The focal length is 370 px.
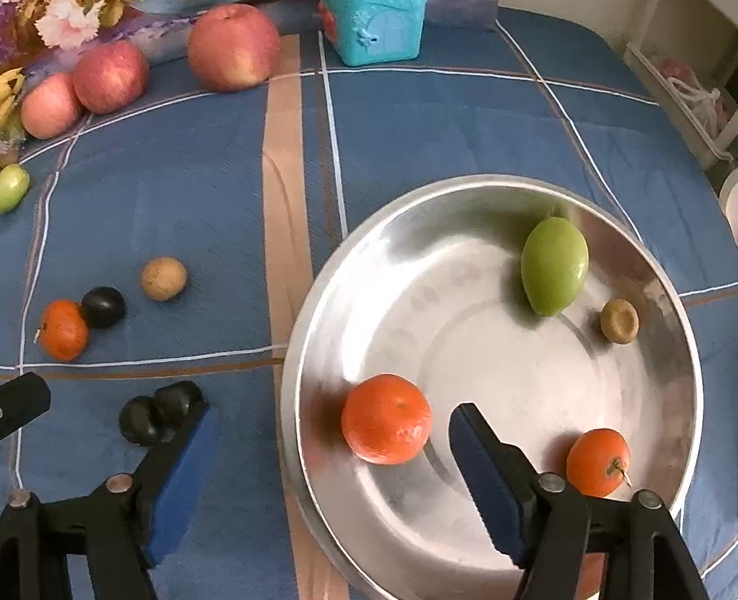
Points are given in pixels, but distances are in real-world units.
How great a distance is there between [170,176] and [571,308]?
26.7 centimetres

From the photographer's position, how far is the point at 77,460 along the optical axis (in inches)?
6.00

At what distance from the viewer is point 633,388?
6.96 inches

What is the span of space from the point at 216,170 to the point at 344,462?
0.189 metres

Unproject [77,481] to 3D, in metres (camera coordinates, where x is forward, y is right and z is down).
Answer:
(0.148, -0.167, 0.106)

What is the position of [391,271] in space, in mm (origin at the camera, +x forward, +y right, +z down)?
(188, 12, -15)

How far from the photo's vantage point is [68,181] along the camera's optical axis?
22.1 cm

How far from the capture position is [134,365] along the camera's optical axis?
17.6cm

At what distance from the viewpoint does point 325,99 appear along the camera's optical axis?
0.243 metres

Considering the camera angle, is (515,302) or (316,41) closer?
(515,302)

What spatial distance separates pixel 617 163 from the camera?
241 millimetres

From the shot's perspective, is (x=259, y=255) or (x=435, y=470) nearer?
(x=435, y=470)

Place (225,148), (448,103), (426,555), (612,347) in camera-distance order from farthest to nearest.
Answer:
(448,103), (225,148), (612,347), (426,555)

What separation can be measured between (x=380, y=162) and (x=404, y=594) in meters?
0.229

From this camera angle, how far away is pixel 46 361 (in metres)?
0.172

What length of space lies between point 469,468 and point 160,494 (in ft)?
0.261

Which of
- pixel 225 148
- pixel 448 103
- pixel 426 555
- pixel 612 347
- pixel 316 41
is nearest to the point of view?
pixel 426 555

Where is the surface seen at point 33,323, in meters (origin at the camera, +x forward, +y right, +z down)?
(0.180, -0.231, 0.015)

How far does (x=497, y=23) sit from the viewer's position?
0.314 m

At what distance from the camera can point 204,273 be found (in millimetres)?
195

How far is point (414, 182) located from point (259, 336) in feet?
0.411

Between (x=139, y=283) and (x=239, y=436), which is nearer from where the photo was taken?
(x=239, y=436)

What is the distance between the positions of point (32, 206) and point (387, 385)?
32.2 cm
